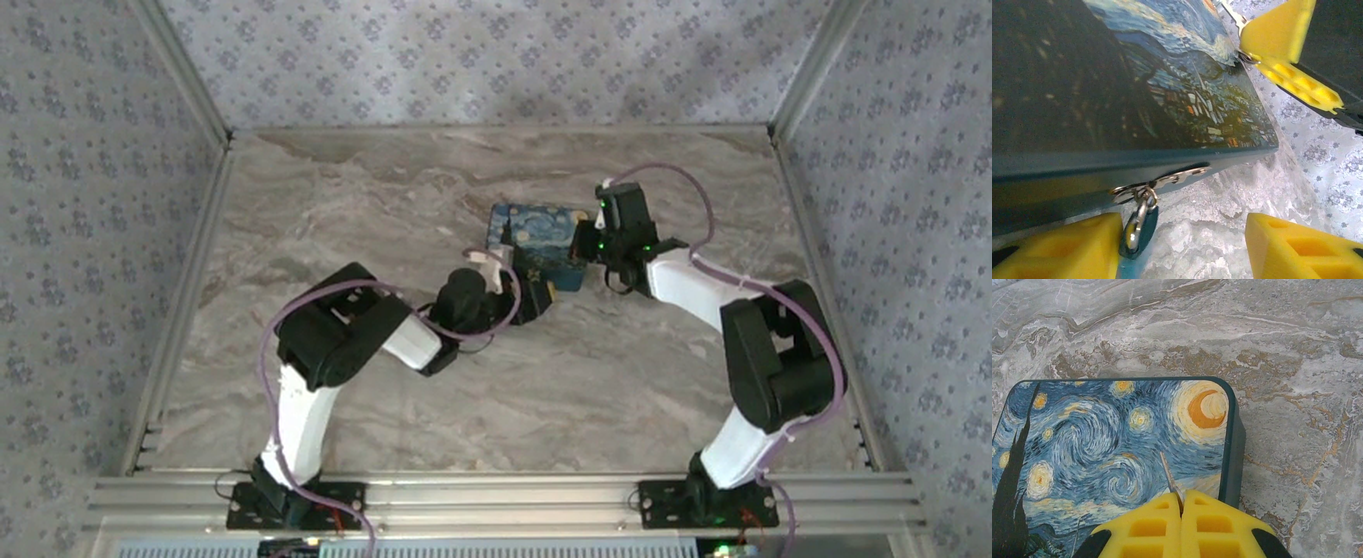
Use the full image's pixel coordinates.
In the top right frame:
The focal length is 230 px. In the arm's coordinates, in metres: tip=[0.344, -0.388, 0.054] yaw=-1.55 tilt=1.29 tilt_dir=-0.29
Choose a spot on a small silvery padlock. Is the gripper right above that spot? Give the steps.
Small silvery padlock: at (1136, 225)
Where the gripper would land: (1124, 245)
Error right in the image ≈ -0.022 m (measured parallel to the ground, though from here the point appears right of the landing spot)
Error up in the image ≈ -0.006 m (measured parallel to the ground, though from here the point appears above the landing spot)
Image right, in the arm's axes = (cos(yaw), sin(yaw)) = (cos(-1.55), sin(-1.55)) = (0.021, -1.000)
Image up, in the arm's axes = (-sin(yaw), cos(yaw)) = (1.000, 0.021)
Move = error right × image right + error up × image up = -0.022 × (0.021, -1.000) + (-0.006) × (1.000, 0.021) = (-0.006, 0.022) m
New position = tip + move = (0.344, -0.388) + (-0.006, 0.022) = (0.338, -0.366) m
Distance to move = √((-0.006)² + 0.022²) = 0.023 m
Lined up (within 0.02 m)? 0.023 ≥ 0.02, so no
